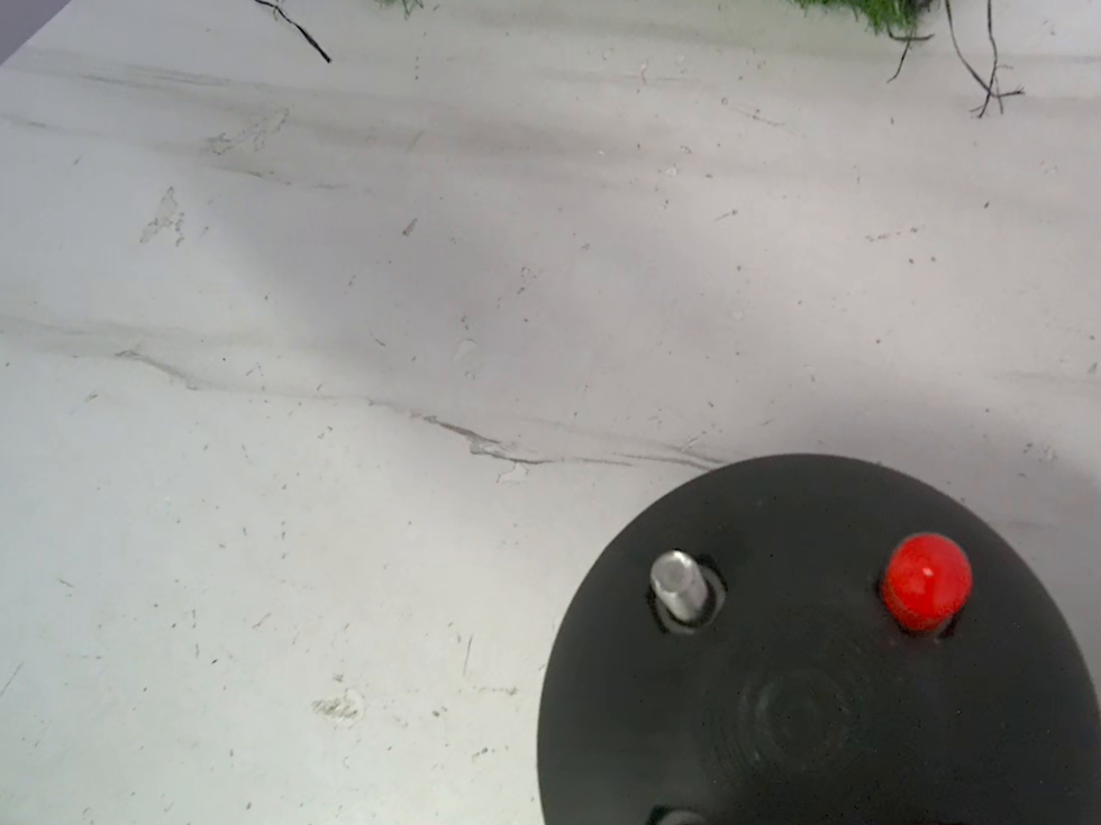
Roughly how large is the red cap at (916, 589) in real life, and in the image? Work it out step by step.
Real size ≈ 1.4 cm
Endpoints: (892, 614), (958, 548)
Size in pixels = √((958 - 892)² + (614 - 548)²) = 93 px
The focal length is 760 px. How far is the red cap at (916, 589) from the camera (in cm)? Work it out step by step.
Distance = focal length · real size / size in pixels = 760 · 1.4 / 93 = 11.4 cm
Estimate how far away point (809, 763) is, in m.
0.117
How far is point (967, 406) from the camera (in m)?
0.251
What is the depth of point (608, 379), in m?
0.279
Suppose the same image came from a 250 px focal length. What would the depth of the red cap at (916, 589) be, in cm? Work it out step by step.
Distance = focal length · real size / size in pixels = 250 · 1.4 / 93 = 3.8 cm
